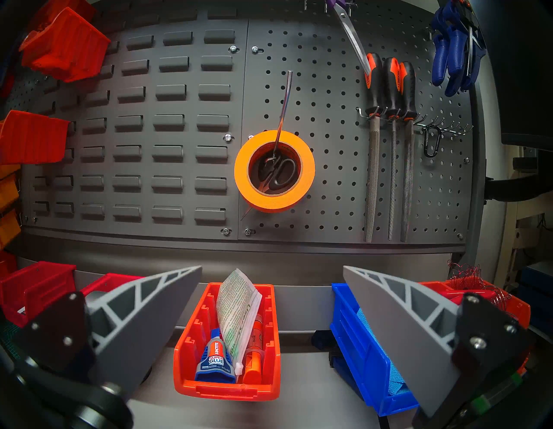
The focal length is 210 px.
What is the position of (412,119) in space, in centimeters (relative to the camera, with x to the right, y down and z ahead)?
(23.8, -15.9, 32.6)

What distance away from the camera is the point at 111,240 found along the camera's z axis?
13.48 inches

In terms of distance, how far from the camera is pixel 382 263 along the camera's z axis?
43.3 centimetres

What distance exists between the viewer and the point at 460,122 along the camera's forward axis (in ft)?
1.146

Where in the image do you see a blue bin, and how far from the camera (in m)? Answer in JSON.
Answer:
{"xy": [368, 344], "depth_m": 0.215}

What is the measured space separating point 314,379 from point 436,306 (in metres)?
0.360

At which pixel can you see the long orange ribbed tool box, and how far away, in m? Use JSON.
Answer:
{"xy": [227, 389], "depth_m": 0.179}

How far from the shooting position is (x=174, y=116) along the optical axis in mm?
321

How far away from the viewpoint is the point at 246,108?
1.073 feet

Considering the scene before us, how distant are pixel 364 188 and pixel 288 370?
0.344 meters

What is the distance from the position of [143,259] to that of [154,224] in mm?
174

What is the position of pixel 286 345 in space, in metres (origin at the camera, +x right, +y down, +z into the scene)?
(0.028, 0.268, 0.404)

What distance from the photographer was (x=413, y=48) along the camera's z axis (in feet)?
1.077

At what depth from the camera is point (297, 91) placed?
0.328 meters

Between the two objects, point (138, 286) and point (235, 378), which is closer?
point (138, 286)

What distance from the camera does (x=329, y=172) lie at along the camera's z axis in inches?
13.61

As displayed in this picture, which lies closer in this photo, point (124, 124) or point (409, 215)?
point (124, 124)

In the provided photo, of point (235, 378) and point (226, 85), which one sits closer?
point (235, 378)

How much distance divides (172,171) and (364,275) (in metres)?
0.331
